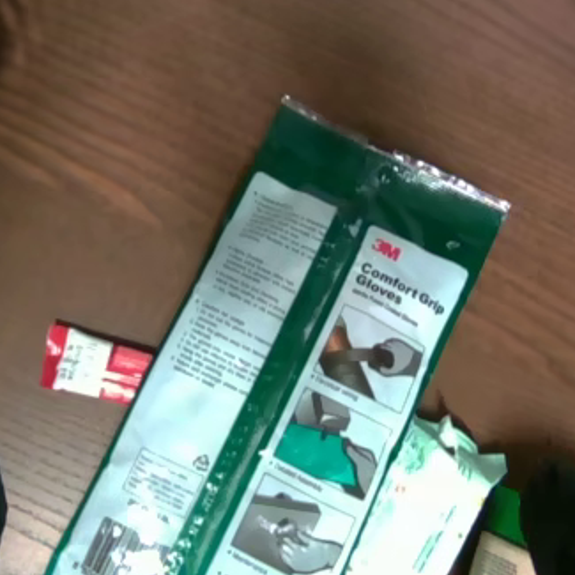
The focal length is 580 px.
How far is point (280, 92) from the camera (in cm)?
34.1
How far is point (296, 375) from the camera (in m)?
0.295
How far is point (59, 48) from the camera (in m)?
0.327
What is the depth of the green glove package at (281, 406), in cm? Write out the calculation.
Actual size ≈ 13.0 cm
Edges: (161, 346), (391, 461)
Size in the image = √((391 - 161)² + (461 - 346)²) = 257 px
Distance = focal length × actual size / size in the image = 580 × 13.0 / 257 = 29.3 cm
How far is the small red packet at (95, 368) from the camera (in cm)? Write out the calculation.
Actual size ≈ 5.1 cm
Edges: (47, 352), (139, 383)
Size in the image = √((139 - 47)² + (383 - 352)²) = 97 px
Distance = focal length × actual size / size in the image = 580 × 5.1 / 97 = 30.5 cm
